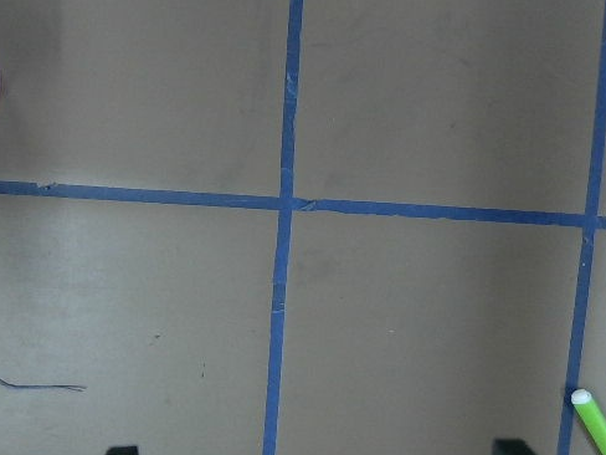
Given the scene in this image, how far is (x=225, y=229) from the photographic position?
1.462ft

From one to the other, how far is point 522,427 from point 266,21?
37.7 cm

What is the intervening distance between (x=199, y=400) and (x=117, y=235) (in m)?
0.146

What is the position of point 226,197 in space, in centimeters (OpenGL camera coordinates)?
(-5.9, 2.3, -44.4)

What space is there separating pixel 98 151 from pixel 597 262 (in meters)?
0.398

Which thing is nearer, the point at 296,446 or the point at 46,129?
the point at 46,129

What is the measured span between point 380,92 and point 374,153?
0.151ft

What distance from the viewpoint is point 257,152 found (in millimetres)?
444

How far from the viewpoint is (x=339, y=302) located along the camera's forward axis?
0.455 metres

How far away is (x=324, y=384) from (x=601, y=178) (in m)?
0.269

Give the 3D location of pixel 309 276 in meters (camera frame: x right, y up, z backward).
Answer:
(0.005, -0.038, -0.452)

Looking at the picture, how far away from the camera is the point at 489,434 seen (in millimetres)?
470

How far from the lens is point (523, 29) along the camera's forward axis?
1.481 feet

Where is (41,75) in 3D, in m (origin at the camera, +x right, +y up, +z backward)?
(-0.197, 0.115, -0.429)

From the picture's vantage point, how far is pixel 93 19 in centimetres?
42.9

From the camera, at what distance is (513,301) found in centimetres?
46.4

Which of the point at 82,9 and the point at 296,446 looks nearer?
the point at 82,9

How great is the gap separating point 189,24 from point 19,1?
0.420ft

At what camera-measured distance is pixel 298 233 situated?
450 millimetres

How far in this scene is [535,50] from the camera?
1.487ft

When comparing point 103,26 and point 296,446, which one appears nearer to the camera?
point 103,26
